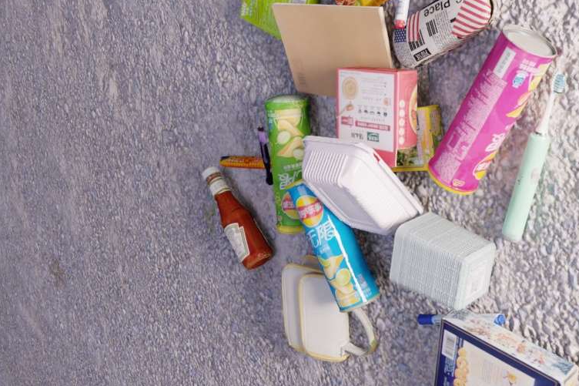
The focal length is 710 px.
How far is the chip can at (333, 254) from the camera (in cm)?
107.9
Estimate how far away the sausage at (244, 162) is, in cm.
127.5
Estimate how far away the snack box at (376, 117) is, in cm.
97.0
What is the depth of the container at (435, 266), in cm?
95.0
